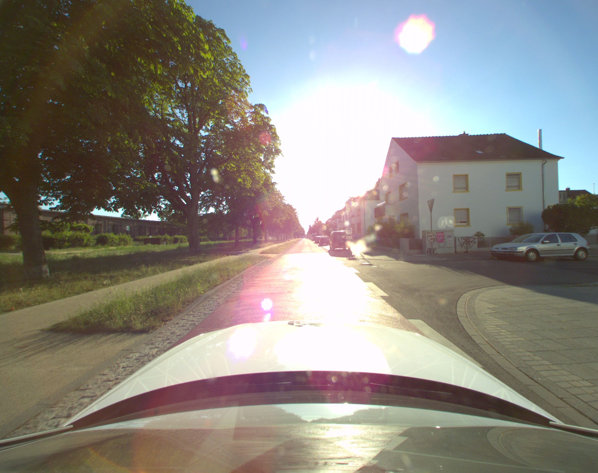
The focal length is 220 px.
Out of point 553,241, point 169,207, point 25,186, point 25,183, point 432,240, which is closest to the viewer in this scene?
point 25,186

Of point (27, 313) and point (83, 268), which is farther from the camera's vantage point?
point (83, 268)

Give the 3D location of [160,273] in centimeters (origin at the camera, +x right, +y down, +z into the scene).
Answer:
(-604, 161, 948)

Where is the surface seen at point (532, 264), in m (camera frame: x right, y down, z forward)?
(10.08, 1.28, 9.82)

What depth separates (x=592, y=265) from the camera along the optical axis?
374 inches

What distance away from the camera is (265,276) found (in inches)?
327

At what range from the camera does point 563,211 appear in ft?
53.6

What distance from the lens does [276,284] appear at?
270 inches

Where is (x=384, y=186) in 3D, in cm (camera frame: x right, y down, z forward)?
(1002, -593, 2773)

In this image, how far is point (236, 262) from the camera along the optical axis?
11.6 meters

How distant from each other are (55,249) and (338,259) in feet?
121

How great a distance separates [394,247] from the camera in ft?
57.8

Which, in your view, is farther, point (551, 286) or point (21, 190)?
point (21, 190)

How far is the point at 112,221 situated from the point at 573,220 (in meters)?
75.2

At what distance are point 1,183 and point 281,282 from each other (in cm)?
902

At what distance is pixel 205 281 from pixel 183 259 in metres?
7.80

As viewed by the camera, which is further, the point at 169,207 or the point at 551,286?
the point at 169,207

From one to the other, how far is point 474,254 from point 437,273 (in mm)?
8216

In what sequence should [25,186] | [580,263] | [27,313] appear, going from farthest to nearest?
[580,263]
[25,186]
[27,313]

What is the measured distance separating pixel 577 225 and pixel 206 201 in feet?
104

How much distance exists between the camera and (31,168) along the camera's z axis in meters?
6.80

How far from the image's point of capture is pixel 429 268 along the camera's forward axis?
9.67 meters

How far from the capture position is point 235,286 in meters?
6.82
